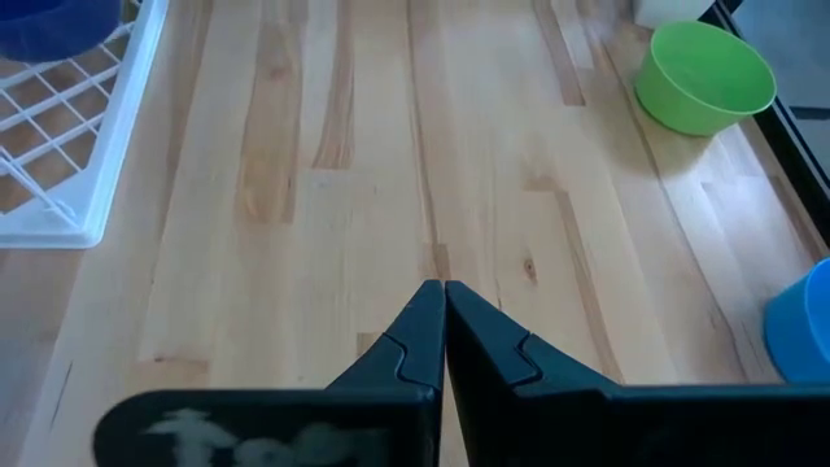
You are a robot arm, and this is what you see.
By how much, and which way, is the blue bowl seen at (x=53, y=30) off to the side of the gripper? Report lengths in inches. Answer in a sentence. Relative to the jaws, the side-to-side position of the blue bowl seen at (x=53, y=30) is 9.7 inches to the left.
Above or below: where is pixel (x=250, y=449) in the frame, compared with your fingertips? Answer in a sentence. Pixel (x=250, y=449) appears below the fingertips in the frame.
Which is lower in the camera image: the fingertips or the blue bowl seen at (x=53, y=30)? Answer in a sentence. The fingertips are lower in the camera image.
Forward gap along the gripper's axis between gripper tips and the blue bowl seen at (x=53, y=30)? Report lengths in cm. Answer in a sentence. The remaining forward travel before the fingers are even with the blue bowl seen at (x=53, y=30) is 21.0 centimetres.
